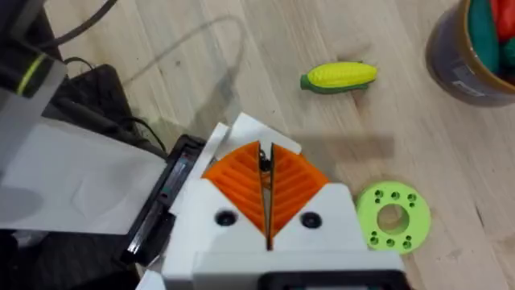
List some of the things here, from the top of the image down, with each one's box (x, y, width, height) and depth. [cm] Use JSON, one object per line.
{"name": "yellow toy corn", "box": [300, 62, 77, 31], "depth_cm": 34.1}
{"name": "green round plastic part", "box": [356, 181, 75, 73], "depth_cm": 35.0}

